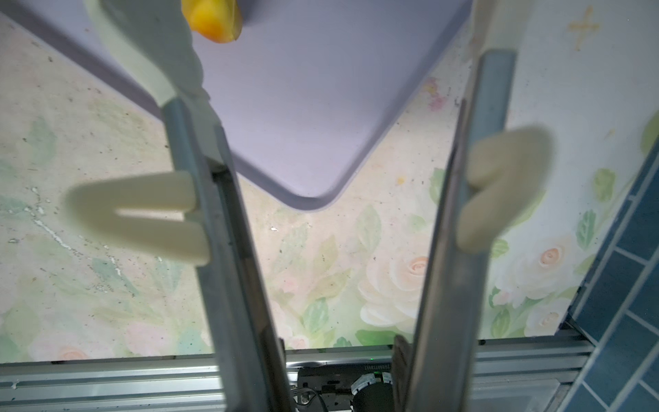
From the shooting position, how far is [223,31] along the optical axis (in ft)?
0.44

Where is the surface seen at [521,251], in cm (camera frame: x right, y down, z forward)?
(20.5, 3.6, 25.5)

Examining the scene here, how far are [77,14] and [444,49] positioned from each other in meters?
0.25

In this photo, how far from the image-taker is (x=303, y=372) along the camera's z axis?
286 mm

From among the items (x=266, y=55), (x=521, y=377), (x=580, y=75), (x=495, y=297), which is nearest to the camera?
(x=266, y=55)

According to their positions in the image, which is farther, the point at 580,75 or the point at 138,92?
the point at 580,75

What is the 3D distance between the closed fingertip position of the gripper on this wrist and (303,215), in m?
0.13

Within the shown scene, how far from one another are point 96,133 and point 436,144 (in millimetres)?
270

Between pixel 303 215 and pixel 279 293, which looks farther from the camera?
pixel 279 293

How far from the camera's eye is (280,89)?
0.17 meters

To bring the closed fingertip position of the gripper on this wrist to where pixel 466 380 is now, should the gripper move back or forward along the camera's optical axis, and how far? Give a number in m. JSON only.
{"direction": "back", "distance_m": 0.044}

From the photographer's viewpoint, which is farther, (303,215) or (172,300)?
(172,300)

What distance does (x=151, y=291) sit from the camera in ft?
0.75

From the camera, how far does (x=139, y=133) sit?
178 millimetres

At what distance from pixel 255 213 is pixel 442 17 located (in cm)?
20.4

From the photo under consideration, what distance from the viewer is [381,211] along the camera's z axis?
0.22 meters

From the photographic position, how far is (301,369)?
0.29 m

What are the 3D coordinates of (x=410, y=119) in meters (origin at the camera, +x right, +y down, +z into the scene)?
(0.062, -0.075, 0.193)

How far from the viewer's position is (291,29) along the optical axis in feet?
0.53

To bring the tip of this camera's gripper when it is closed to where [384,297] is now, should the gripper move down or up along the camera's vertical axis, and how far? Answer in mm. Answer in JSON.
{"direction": "down", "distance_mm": 35}

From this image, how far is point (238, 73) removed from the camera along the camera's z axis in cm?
16.7

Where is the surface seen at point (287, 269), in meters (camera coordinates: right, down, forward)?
(-0.049, 0.051, 0.235)

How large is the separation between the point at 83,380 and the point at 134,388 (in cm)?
5.4

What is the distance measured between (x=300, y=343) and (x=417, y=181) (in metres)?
0.22

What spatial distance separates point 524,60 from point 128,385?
1.654 ft

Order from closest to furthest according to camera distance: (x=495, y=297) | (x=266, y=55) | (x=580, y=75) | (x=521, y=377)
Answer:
1. (x=266, y=55)
2. (x=580, y=75)
3. (x=495, y=297)
4. (x=521, y=377)

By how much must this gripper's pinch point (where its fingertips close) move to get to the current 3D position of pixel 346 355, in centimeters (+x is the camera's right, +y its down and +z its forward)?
(1.4, 11.0, 19.2)
